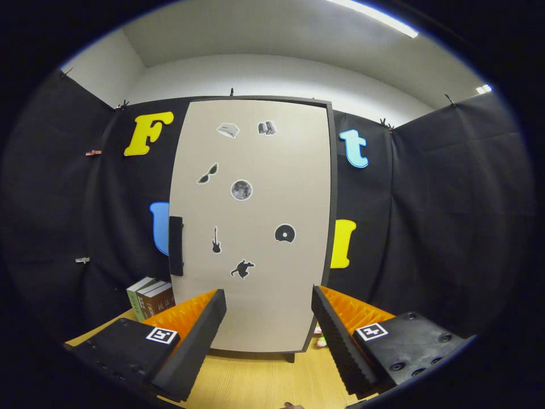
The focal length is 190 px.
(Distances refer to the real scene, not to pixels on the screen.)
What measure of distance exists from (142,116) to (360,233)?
1340 mm

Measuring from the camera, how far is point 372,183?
0.823m

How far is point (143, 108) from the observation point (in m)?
0.738

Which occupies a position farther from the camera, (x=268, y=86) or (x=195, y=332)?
(x=268, y=86)

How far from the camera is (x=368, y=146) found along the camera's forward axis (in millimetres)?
835

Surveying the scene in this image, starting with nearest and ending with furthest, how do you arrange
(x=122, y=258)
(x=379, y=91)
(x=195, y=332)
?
(x=195, y=332) < (x=122, y=258) < (x=379, y=91)

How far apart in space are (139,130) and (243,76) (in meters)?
0.730

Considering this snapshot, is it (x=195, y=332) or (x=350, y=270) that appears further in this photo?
(x=350, y=270)

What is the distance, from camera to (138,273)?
688mm

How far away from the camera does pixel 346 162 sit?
2.660ft

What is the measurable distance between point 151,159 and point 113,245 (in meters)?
0.547

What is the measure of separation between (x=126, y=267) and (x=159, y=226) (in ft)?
1.241

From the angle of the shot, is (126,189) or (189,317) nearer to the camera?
(189,317)

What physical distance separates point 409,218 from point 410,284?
15.76 inches

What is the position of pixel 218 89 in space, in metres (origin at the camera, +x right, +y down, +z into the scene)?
(-0.315, -0.801, 0.885)

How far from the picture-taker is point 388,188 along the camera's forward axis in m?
0.839

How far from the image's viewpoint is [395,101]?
3.285ft

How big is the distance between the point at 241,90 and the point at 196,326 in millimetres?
1191

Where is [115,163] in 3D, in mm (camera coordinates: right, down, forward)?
(-830, -262, 705)

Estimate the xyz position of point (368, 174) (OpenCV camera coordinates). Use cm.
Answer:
(47.2, -17.2, 82.0)

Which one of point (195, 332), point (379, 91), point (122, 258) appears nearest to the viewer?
point (195, 332)

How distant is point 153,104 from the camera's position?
747mm

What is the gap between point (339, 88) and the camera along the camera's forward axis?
37.93 inches
